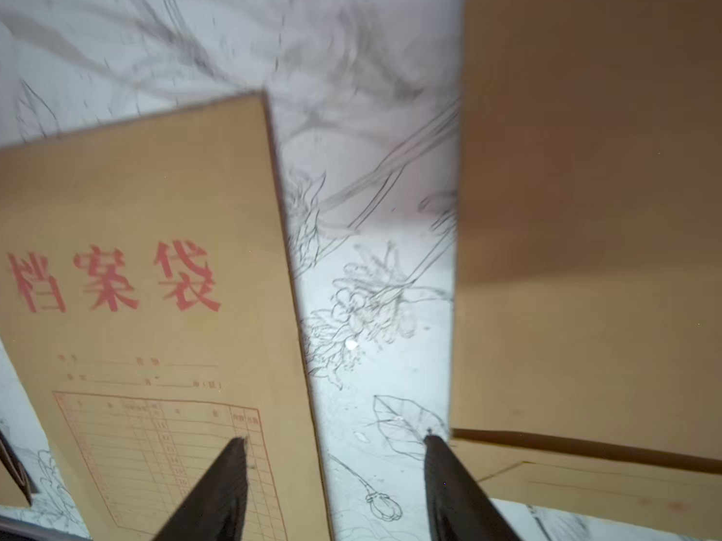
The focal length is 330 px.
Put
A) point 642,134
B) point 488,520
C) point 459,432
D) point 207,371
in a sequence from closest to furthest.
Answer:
point 488,520, point 642,134, point 459,432, point 207,371

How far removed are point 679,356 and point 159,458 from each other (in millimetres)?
298

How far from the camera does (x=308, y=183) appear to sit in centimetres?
14.6

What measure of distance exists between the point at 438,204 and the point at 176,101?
127 millimetres

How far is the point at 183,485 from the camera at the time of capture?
229 mm

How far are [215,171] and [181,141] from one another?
0.021 m

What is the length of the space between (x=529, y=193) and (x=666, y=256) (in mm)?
52

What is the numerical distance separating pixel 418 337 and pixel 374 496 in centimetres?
10.6

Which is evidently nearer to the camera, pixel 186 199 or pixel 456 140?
pixel 456 140

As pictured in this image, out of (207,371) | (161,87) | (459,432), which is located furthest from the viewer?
(207,371)

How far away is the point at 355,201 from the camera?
0.145 meters

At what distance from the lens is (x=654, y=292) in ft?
0.429

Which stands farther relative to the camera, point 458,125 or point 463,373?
point 463,373

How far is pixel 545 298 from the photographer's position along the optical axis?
139mm

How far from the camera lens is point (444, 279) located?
0.149 meters

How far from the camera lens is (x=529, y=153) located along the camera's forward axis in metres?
0.125

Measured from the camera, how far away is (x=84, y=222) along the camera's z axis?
0.173 m

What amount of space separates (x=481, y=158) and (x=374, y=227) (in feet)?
0.160

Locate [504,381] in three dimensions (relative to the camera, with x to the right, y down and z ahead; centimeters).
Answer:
(6.4, 4.7, 15.4)

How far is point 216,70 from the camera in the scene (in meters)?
0.137

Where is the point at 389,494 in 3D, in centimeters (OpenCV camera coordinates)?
(1.6, 12.3, 19.5)

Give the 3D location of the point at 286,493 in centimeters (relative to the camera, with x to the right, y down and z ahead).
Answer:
(-5.0, 13.6, 20.9)

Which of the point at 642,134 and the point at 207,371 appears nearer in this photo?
the point at 642,134
